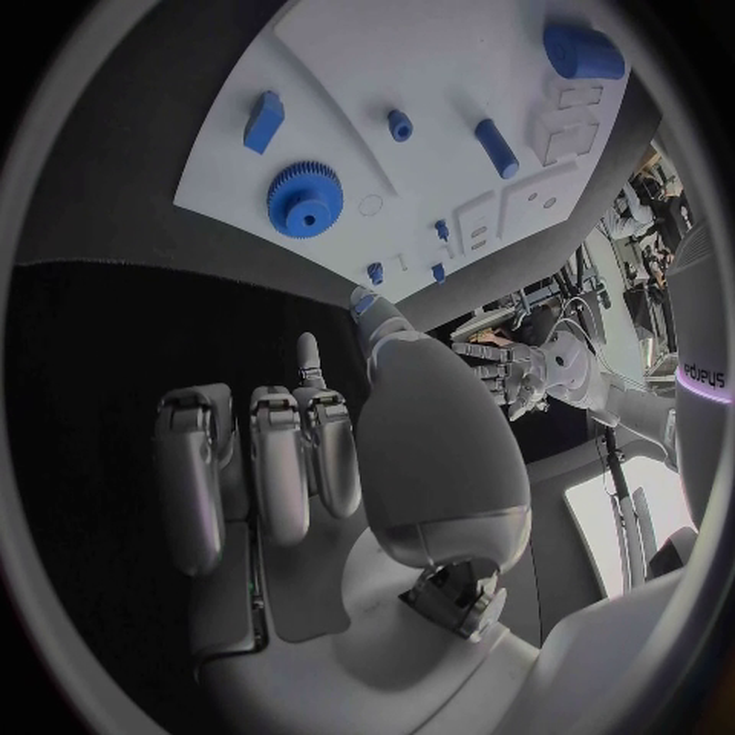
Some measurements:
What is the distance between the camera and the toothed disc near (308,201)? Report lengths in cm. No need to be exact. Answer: 12 cm
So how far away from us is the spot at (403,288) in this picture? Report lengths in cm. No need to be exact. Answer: 36 cm
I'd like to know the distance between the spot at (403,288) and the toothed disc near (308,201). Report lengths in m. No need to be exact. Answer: 0.27 m
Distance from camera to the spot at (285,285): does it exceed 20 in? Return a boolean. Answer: false
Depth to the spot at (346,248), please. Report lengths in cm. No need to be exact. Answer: 22 cm
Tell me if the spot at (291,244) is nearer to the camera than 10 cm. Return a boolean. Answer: false
